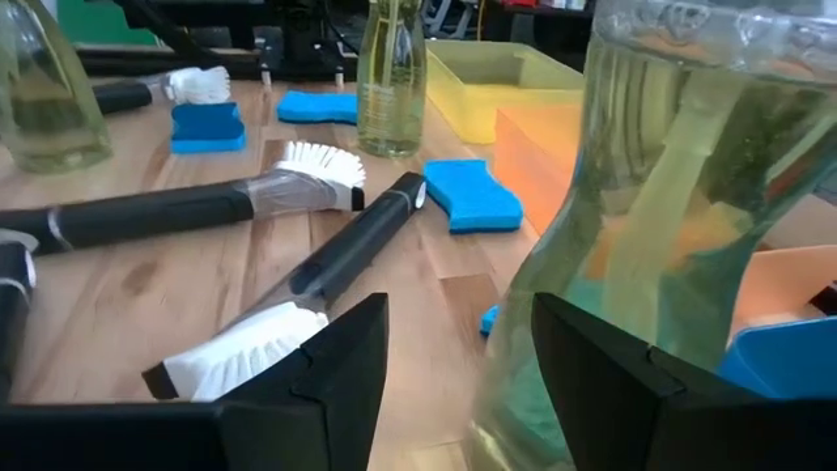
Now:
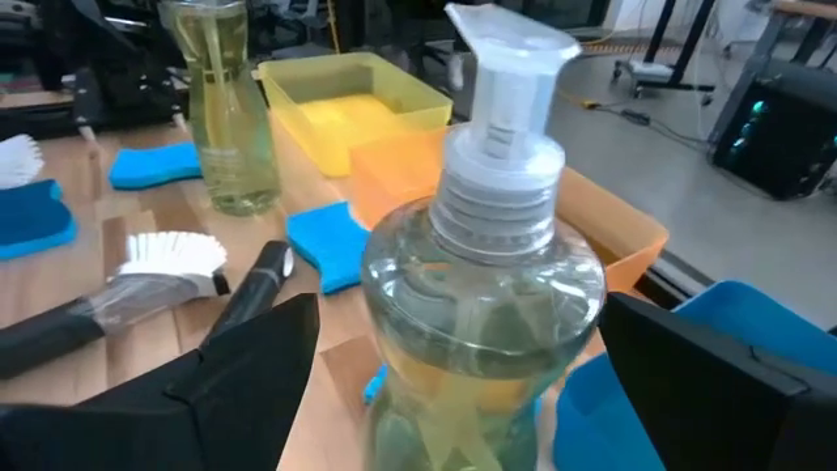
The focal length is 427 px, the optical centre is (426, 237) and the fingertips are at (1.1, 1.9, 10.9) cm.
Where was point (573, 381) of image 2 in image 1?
[747, 339]
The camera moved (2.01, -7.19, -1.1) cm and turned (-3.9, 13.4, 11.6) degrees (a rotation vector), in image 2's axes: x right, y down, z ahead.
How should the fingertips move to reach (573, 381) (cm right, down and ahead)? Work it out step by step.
Same point in image 1: (747, 339)
Lens distortion: small
With the camera's turn undone = (747, 339) rotated by (3.9, -13.4, -11.6) degrees = (619, 250)
Shift in y = 250 - 381 = -131 px
Pixels from centre = 250 - 237 = 13 px
Depth = (focal length × move down - pixels from centre × move ahead) / shift = (427 × (-7.19) - 13 × (-1.1)) / (-131) = (-3070.13 - (-14.3)) / (-131) = -3055.83 / (-131) = 23.3 cm
Right of the camera = (x - centre x) × depth / focal length = (573 - 426) × 23.3 / 427 = 8.0 cm
Down from the camera = (y - centre y) × depth / focal length = (381 - 237) × 23.3 / 427 = 7.9 cm
From the fingertips = (right, down, depth) - fingertips = (8.0, 7.9, 23.3) - (1.1, 1.9, 10.9) = (6.9, 6.0, 12.4) cm
Between the fingers? no
